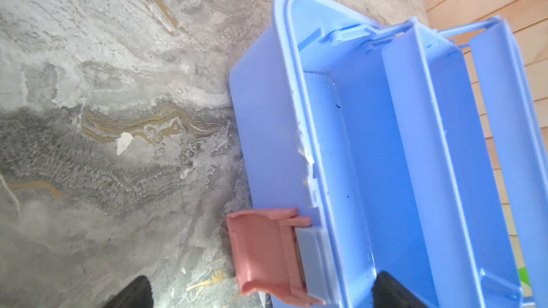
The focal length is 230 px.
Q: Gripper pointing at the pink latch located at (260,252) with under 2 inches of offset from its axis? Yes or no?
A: yes
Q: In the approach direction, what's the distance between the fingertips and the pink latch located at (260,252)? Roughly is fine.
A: 4 centimeters
